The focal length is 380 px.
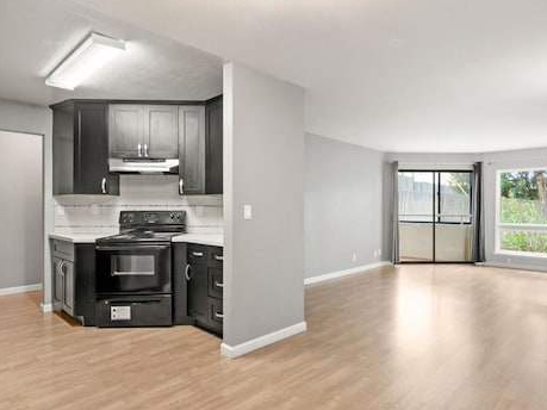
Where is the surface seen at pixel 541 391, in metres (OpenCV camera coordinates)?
(1.87, 1.30, 2.56)

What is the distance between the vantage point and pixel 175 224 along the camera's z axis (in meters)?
4.71

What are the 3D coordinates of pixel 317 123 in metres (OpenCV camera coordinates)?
(0.67, -1.22, 5.61)

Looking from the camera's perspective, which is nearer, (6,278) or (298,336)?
(298,336)

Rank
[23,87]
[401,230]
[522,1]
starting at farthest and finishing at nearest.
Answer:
[401,230] → [23,87] → [522,1]

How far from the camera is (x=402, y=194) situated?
8.53 meters

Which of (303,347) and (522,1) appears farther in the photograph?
(303,347)

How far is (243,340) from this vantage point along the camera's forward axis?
10.6ft

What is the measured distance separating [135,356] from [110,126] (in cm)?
258

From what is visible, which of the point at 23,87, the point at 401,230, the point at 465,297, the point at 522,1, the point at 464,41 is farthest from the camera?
the point at 401,230

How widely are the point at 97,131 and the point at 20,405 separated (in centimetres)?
292

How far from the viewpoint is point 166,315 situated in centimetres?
395

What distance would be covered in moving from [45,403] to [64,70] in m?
2.62

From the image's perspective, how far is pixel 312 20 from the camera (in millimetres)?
2467

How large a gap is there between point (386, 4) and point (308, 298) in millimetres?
3935

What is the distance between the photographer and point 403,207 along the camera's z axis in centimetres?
860

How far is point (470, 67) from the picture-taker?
3250 millimetres

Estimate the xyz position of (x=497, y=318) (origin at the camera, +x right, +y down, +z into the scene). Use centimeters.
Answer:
(257, 130, 422)

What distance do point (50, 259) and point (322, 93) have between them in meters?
3.78

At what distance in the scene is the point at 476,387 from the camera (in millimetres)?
2610

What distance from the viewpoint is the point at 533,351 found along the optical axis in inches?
129

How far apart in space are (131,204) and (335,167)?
3.70m

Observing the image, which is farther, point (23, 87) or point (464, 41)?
point (23, 87)
